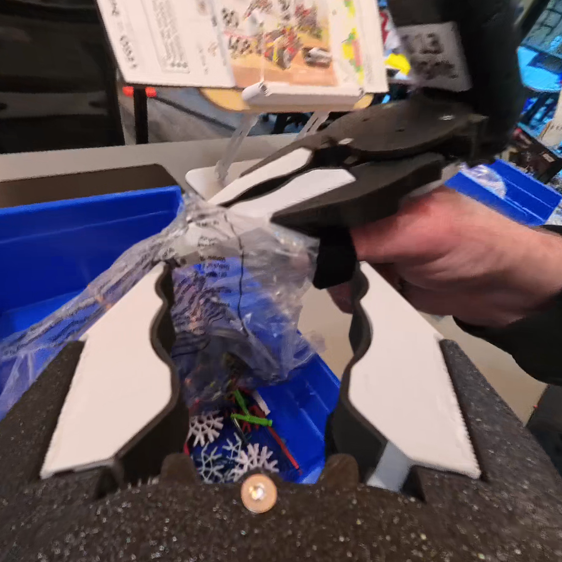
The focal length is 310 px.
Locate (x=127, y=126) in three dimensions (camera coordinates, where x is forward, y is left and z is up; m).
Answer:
(2.492, 1.240, 1.233)

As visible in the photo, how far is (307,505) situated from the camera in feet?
0.158

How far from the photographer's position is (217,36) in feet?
1.125

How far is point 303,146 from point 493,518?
0.580ft

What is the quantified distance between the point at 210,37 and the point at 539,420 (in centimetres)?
56.1

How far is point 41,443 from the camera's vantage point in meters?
0.058

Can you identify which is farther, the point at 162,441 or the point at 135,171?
the point at 135,171

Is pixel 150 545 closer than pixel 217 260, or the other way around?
pixel 150 545

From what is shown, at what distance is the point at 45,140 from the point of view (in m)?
1.156

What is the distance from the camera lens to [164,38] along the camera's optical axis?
30.6 centimetres

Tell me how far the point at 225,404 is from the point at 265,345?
0.129 metres

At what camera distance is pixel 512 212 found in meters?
0.550

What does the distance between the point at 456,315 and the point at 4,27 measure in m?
1.290

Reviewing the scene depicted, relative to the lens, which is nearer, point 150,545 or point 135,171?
point 150,545

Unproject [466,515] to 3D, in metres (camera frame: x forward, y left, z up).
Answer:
(0.052, -0.031, -0.039)

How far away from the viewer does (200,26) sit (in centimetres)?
33.0

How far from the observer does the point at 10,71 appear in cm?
94.3

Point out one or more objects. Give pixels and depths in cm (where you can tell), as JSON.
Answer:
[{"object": "clear plastic bag", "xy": [235, 304]}, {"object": "stand", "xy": [297, 95], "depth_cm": 38.9}]
